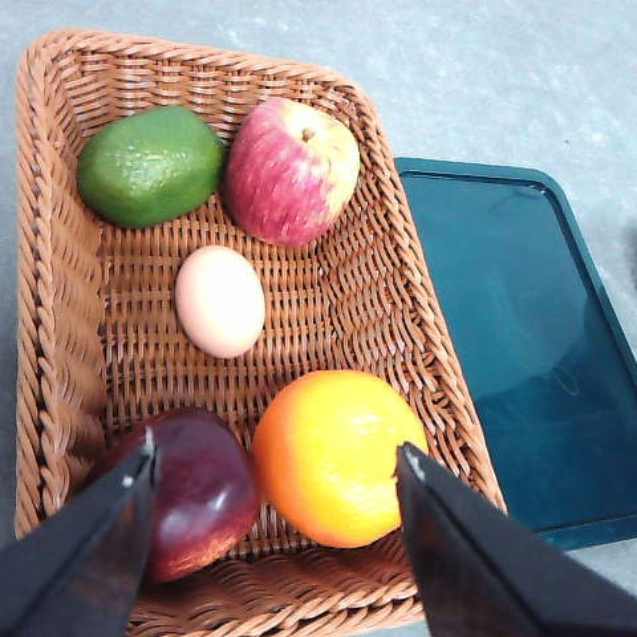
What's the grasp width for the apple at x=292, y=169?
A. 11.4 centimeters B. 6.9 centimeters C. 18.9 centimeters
B
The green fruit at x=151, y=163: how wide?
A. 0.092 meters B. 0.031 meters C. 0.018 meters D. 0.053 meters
D
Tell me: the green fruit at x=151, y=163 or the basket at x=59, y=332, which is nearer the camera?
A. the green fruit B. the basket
B
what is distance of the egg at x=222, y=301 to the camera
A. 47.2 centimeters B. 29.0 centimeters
B
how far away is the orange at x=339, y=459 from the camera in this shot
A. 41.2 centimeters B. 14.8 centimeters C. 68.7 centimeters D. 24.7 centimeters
D
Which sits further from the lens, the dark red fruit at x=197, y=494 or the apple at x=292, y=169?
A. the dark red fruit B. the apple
B
